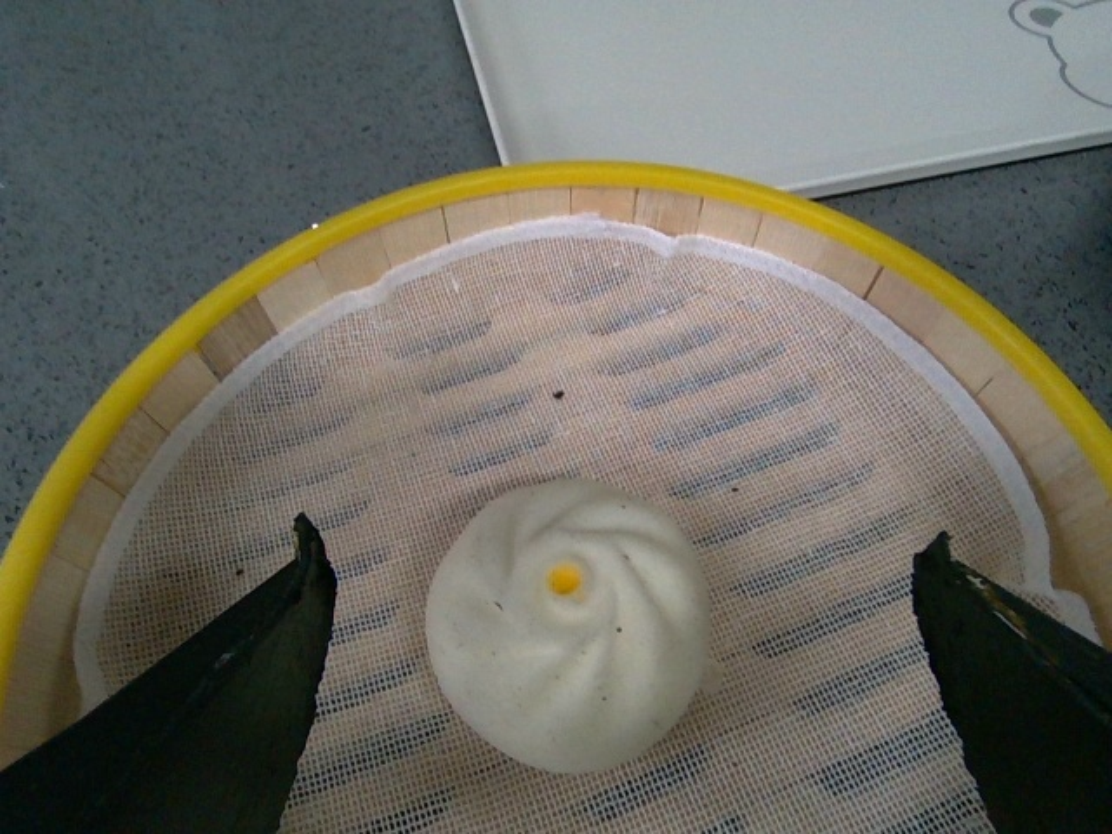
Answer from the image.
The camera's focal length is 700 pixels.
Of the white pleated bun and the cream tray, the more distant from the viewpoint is the cream tray.
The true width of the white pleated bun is 0.05 m.
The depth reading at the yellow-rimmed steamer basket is 0.16 m.
